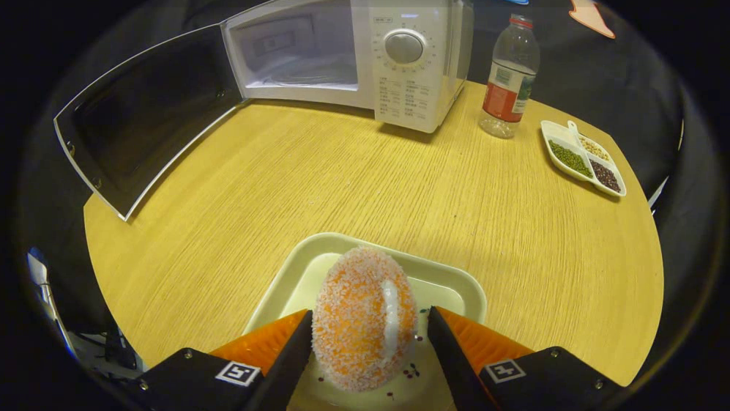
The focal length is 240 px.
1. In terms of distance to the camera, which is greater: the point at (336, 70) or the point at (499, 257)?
the point at (336, 70)
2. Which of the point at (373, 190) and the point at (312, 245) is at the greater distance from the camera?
the point at (373, 190)
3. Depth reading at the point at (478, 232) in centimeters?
around 18.3 centimetres
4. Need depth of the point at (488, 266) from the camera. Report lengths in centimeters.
around 16.1 centimetres
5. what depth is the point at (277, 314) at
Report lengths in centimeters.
around 14.7 centimetres
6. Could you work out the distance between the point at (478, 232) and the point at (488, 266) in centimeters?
around 3.6 centimetres
